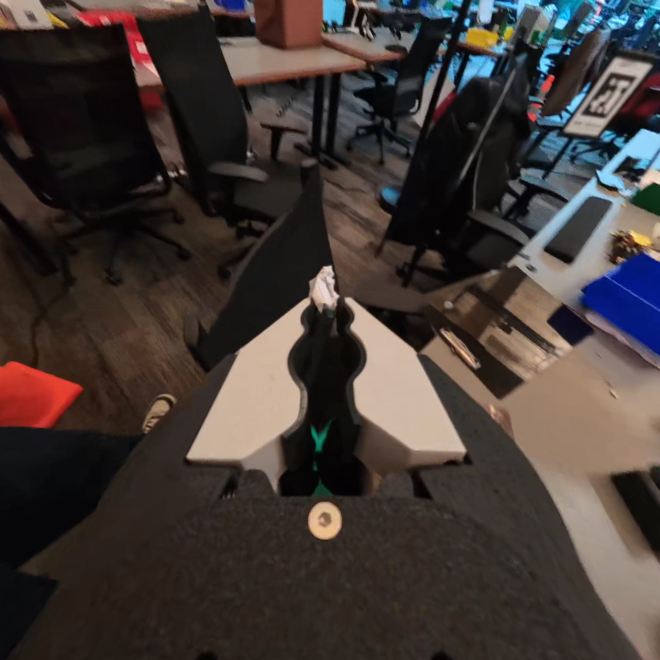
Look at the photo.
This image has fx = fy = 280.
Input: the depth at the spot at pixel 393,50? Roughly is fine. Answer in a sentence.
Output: The distance between the lens and the spot at pixel 393,50 is 2.1 meters.
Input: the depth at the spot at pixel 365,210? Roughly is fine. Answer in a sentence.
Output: The distance between the lens and the spot at pixel 365,210 is 2.3 meters.
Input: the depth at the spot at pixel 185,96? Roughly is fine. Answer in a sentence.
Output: The distance between the lens and the spot at pixel 185,96 is 1.0 meters.
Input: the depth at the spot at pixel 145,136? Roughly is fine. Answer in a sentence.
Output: The distance between the lens and the spot at pixel 145,136 is 1.3 meters.
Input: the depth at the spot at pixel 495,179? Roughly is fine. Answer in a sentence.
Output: The distance between the lens and the spot at pixel 495,179 is 1.3 meters.
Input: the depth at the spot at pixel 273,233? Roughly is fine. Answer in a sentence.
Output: The distance between the lens and the spot at pixel 273,233 is 0.4 meters.
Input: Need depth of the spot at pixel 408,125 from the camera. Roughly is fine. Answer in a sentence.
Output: The spot at pixel 408,125 sits 3.5 meters from the camera.
